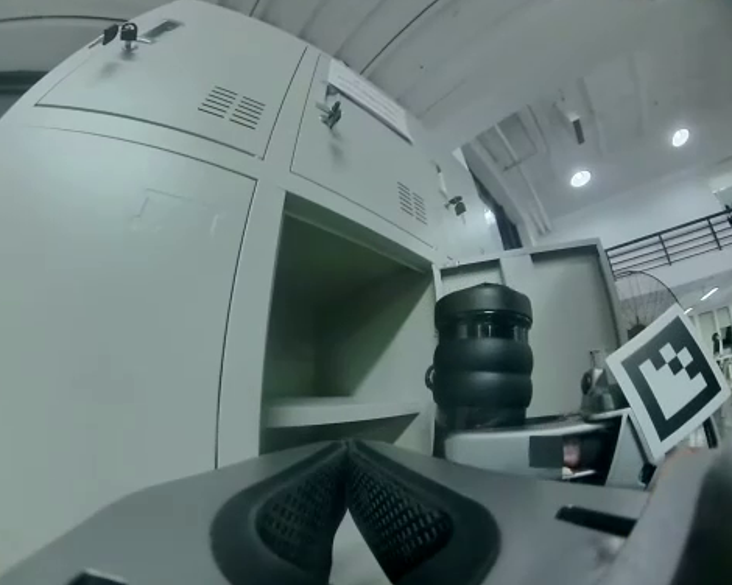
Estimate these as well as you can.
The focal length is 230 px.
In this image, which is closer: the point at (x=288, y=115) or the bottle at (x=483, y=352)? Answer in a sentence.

For the point at (x=288, y=115) versus the bottle at (x=483, y=352), closer to the camera is the bottle at (x=483, y=352).

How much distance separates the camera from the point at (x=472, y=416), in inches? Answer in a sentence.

As far as I can tell, the point at (x=472, y=416) is 5.7 inches from the camera.

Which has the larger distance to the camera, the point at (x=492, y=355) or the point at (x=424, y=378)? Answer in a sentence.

As for the point at (x=492, y=355) and the point at (x=424, y=378), the farther away is the point at (x=424, y=378).

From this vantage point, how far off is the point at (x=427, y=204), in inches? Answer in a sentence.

Seen from the camera, the point at (x=427, y=204) lies at a depth of 17.2 inches.

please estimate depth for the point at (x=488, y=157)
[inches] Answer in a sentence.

In camera coordinates, the point at (x=488, y=157) has a depth of 171.2 inches.

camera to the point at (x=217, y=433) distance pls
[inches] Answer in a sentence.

Seen from the camera, the point at (x=217, y=433) lies at a depth of 4.9 inches.

